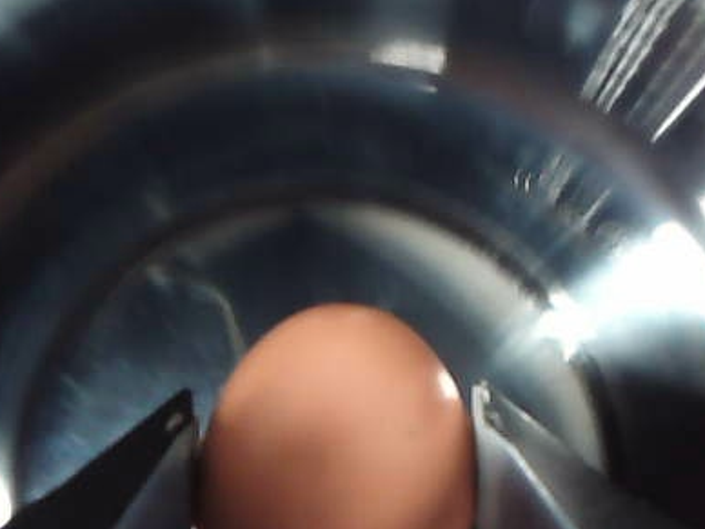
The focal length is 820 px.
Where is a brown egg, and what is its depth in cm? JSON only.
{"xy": [335, 497], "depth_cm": 11.0}
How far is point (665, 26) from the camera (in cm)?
13.7
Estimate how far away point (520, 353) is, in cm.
18.8
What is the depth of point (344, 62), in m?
0.174
